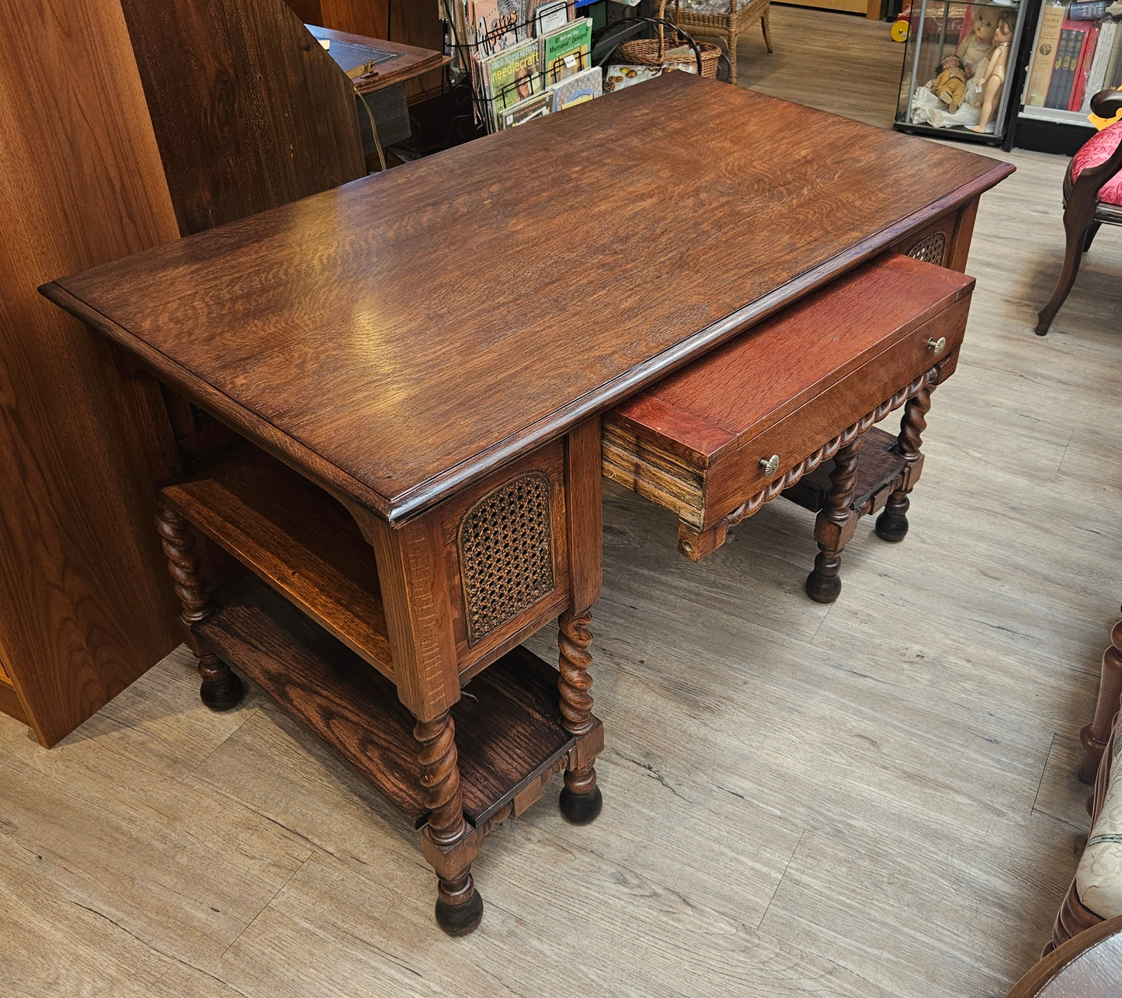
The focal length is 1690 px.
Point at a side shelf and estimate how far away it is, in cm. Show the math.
Location: (377, 715)
Edges: (192, 628), (552, 769)
Size in pixels = √((552 - 192)² + (769 - 628)²) = 387 px
Real size ≈ 65.8 cm
Distance from the camera = focal length · real size / size in pixels = 1690 · 65.8 / 387 = 287.3 cm
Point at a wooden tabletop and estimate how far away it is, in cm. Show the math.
Location: (514, 282)
Edges: (164, 375), (1012, 168)
Size in pixels = √((1012 - 164)² + (375 - 168)²) = 873 px
Real size ≈ 139.9 cm
Distance from the camera = focal length · real size / size in pixels = 1690 · 139.9 / 873 = 270.8 cm
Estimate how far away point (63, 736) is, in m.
3.165
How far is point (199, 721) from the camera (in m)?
3.188
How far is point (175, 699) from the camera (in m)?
3.237
